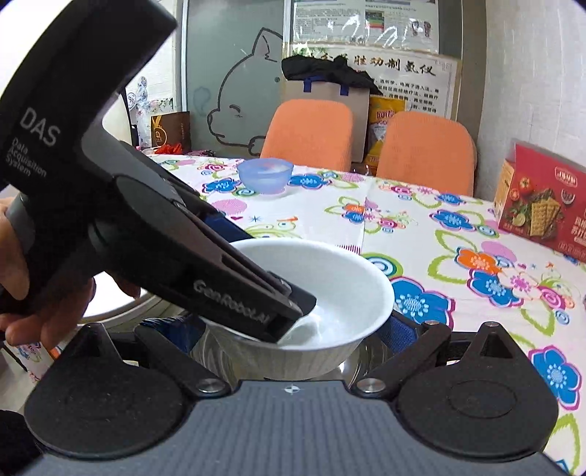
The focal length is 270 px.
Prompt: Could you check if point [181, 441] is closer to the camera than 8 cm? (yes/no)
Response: Yes

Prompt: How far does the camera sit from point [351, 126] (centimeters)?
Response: About 91.7 cm

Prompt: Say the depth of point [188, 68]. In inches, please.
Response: About 60.8 in

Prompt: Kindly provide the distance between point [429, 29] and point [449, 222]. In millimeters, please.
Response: About 1234 mm

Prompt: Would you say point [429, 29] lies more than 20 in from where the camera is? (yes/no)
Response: Yes

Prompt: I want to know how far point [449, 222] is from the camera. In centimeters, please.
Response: About 39.8 cm

